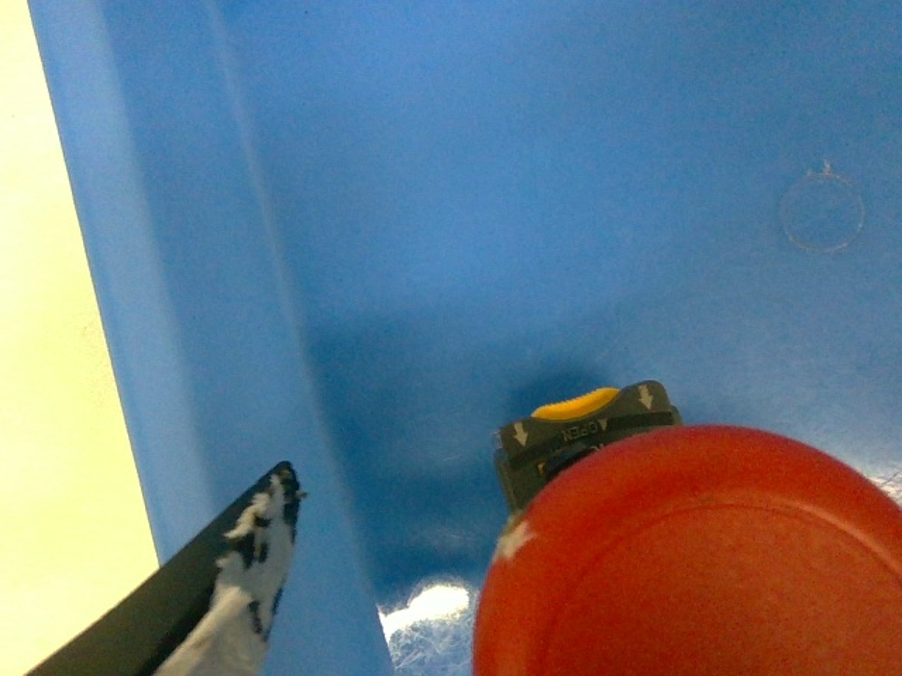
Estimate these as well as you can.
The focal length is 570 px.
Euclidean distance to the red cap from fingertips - 2 inches
